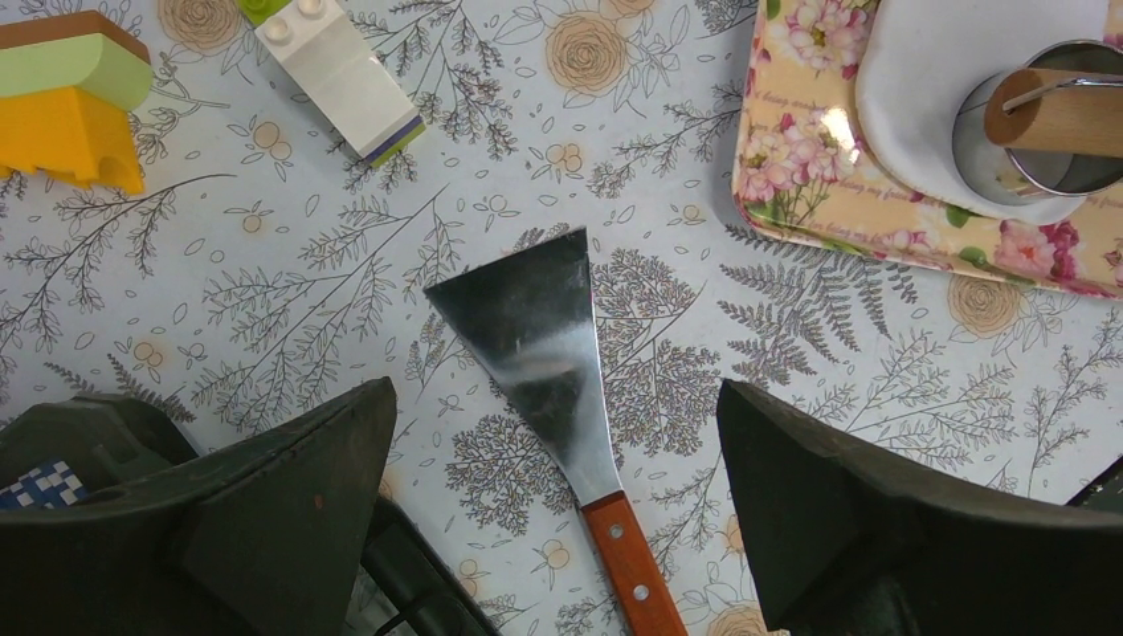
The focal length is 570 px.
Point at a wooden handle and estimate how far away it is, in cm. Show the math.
Pixel: (609, 517)
Edge pixels: (611, 580), (655, 561)
Size in the image = sqrt((655 - 611)^2 + (580 - 561)^2) = 48 px
Actual size ≈ 2.2 cm
Distance = focal length * actual size / size in the image = 570 * 2.2 / 48 = 26.1 cm
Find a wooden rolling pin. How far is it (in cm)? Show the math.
Pixel: (1070, 122)
Edge pixels: (1052, 150), (1059, 71)
Size in the image = sqrt((1059 - 1052)^2 + (150 - 71)^2) = 79 px
Actual size ≈ 3.0 cm
Distance = focal length * actual size / size in the image = 570 * 3.0 / 79 = 21.6 cm
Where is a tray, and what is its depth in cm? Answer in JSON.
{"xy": [816, 195], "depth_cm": 28.2}
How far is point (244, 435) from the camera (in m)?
0.269
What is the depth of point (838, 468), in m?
0.086
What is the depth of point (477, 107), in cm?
27.4
